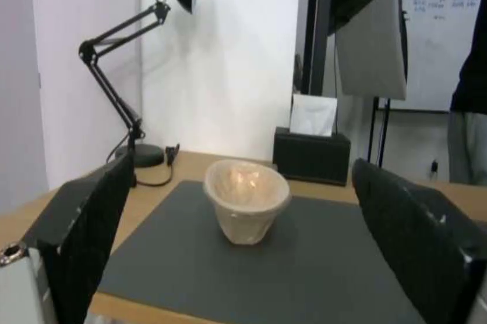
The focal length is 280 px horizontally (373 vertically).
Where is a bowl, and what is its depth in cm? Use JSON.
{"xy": [249, 192], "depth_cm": 57.1}
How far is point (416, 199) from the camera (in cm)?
9.3
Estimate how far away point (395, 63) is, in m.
1.66
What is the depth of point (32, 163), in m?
1.05
